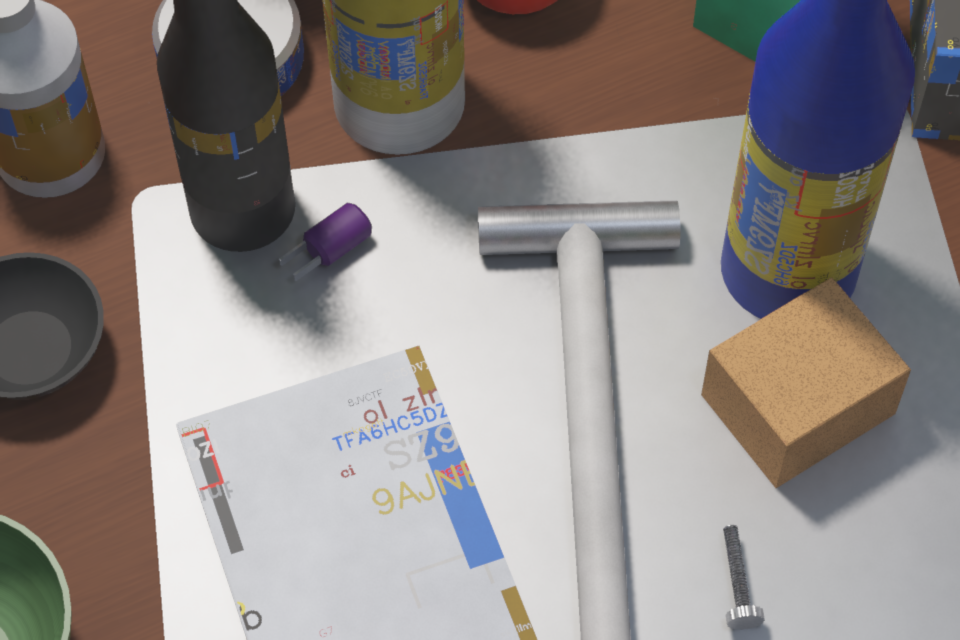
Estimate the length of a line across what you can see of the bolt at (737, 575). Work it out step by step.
Physical span ~ 5.4 cm
Endpoints: (729, 525), (746, 628)
Apparent span = sqrt((746 - 729)**2 + (628 - 525)**2) = 104 px
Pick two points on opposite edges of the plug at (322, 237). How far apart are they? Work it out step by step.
Physical span ~ 2.2 cm
Endpoints: (314, 226), (337, 259)
Apparent span = sqrt((337 - 314)**2 + (259 - 226)**2) = 40 px
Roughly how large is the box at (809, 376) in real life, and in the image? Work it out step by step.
Physical span ~ 9.3 cm
Endpoints: (728, 428), (879, 333)
Apparent span = sqrt((879 - 728)**2 + (428 - 333)**2) = 178 px
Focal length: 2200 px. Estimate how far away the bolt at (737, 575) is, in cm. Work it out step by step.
Depth = focal length * physical span / apparent span = 2200 * 5.4 / 104 = 114.2 cm
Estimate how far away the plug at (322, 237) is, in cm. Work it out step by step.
Depth = focal length * physical span / apparent span = 2200 * 2.2 / 40 = 121.0 cm
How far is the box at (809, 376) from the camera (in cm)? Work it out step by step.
Depth = focal length * physical span / apparent span = 2200 * 9.3 / 178 = 114.9 cm
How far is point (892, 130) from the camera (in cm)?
105.4
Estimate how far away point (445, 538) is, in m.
1.12
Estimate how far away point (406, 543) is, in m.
1.12
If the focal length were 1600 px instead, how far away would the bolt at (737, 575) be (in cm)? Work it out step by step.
Depth = focal length * physical span / apparent span = 1600 * 5.4 / 104 = 83.1 cm
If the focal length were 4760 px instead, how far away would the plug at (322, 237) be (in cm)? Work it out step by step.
Depth = focal length * physical span / apparent span = 4760 * 2.2 / 40 = 261.8 cm
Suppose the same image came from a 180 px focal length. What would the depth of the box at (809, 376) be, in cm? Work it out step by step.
Depth = focal length * physical span / apparent span = 180 * 9.3 / 178 = 9.4 cm
